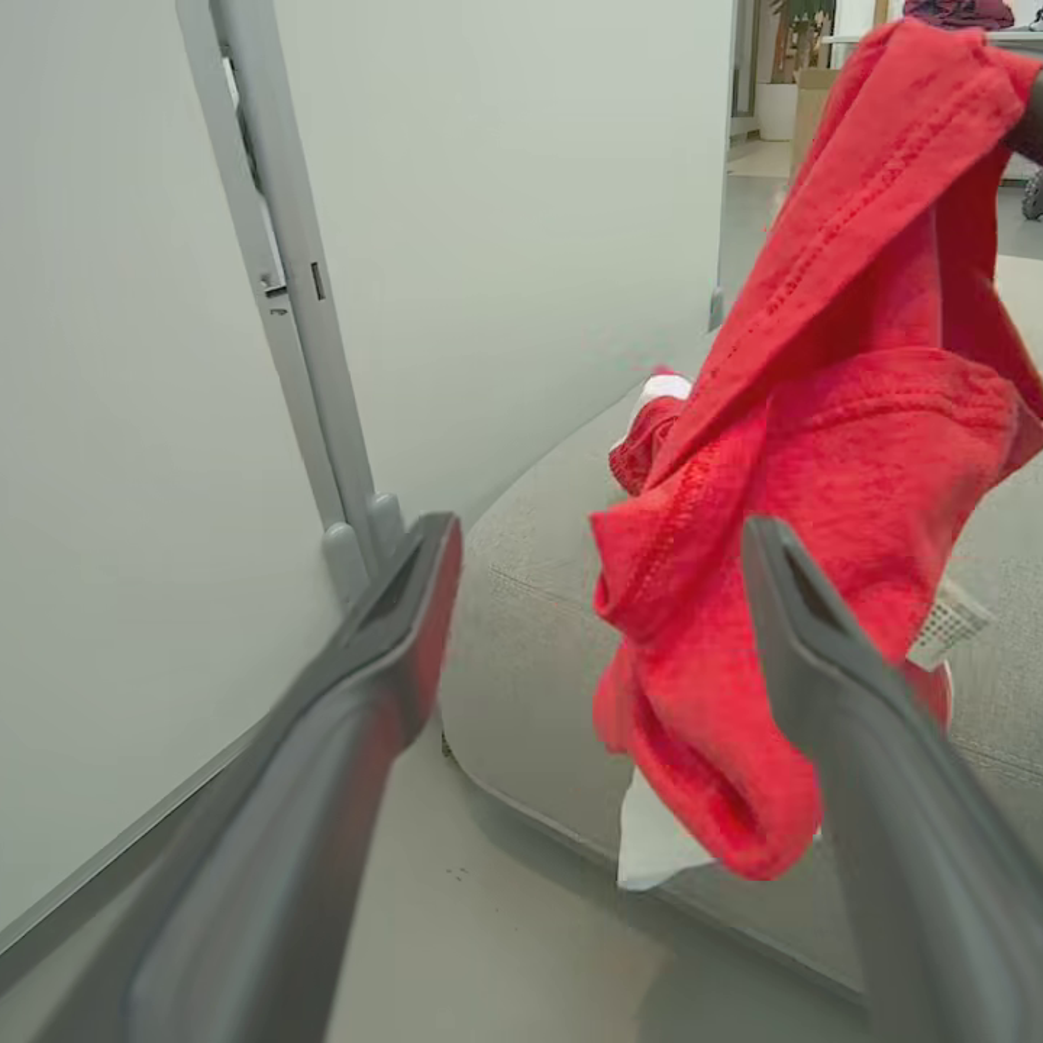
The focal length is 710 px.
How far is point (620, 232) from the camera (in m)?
1.052
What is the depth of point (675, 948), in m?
0.616
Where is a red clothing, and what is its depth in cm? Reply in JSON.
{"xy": [853, 422], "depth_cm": 21.1}
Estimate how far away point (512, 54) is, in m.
0.765
